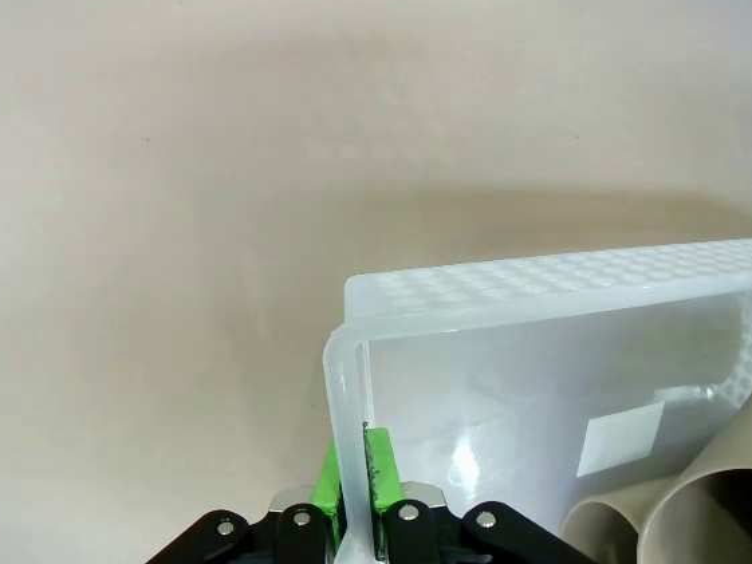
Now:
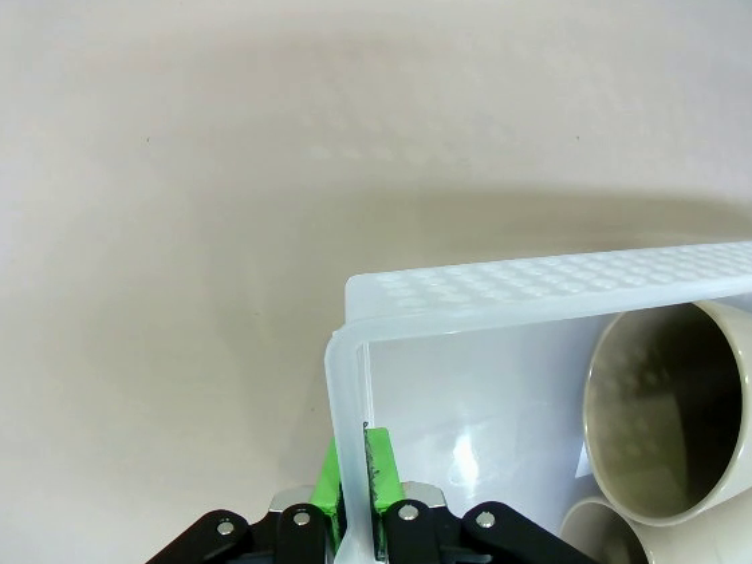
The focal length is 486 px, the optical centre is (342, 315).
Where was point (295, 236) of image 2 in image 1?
[294, 236]
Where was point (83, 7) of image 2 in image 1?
[83, 8]
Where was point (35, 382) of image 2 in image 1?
[35, 382]
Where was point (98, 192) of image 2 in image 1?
[98, 192]
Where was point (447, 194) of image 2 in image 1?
[446, 194]
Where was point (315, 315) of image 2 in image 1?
[315, 315]
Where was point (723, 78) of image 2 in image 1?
[722, 76]
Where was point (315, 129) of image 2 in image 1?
[314, 129]
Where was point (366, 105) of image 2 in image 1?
[365, 104]
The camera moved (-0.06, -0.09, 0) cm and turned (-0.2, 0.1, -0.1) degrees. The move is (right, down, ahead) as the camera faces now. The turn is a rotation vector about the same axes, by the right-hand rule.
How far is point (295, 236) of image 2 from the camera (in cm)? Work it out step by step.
Match in image 1: (294, 236)
Lens distortion: small
Corrected for the turn = (294, 236) rotated by (0.2, -0.1, 0.1) degrees = (293, 234)
Shift in x = 293 - 295 = -2 px, too small to triangulate
Depth by eye: about 20.2 cm
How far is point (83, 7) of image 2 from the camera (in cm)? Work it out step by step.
Match in image 1: (83, 8)
Lens distortion: too large to triangulate
Depth by eye: about 16.6 cm
